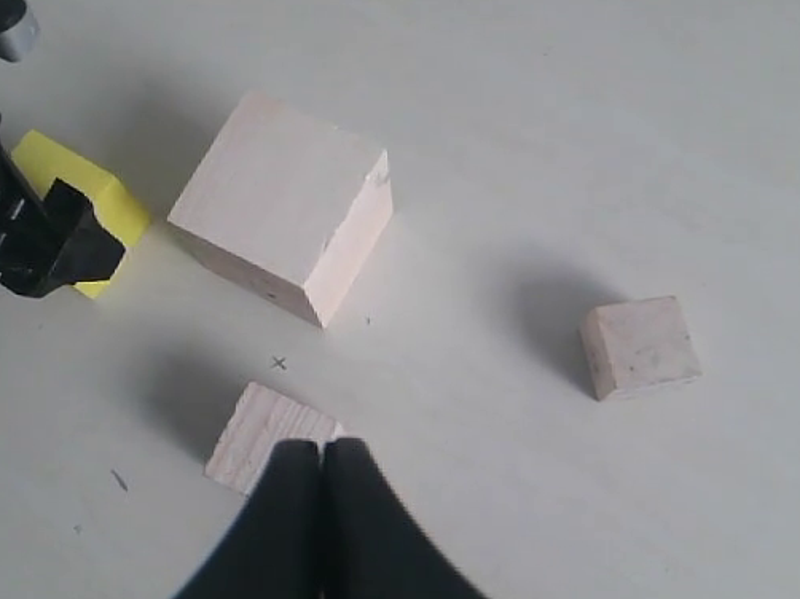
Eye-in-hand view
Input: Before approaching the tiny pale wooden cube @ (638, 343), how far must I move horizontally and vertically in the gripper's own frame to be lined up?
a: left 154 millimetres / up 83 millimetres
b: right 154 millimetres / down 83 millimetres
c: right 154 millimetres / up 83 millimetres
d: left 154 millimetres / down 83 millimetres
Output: b
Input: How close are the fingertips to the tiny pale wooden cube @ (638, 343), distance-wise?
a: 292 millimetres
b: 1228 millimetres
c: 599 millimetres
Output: a
